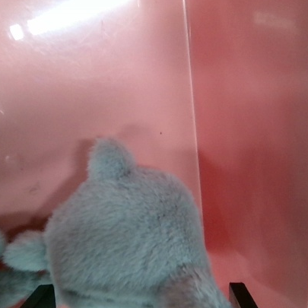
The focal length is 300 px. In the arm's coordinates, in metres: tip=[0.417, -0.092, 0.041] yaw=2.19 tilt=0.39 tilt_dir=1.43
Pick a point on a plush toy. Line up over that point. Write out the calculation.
Plush toy: at (129, 255)
Where the gripper would land: (141, 288)
Offset right in the image ≈ -0.010 m
Offset up in the image ≈ 0.036 m
Image right, in the arm's axes = (cos(yaw), sin(yaw)) = (cos(2.19), sin(2.19)) = (-0.580, 0.814)
Image up, in the arm's axes = (-sin(yaw), cos(yaw)) = (-0.814, -0.580)
Move = offset right × image right + offset up × image up = -0.010 × (-0.580, 0.814) + 0.036 × (-0.814, -0.580) = (-0.024, -0.029) m
Goal = tip + move = (0.417, -0.092) + (-0.024, -0.029) = (0.393, -0.121) m
Distance to move = √((-0.024)² + (-0.029)²) = 0.038 m
Lined up before the move (within 0.02 m)? 0.038 ≥ 0.02, so no
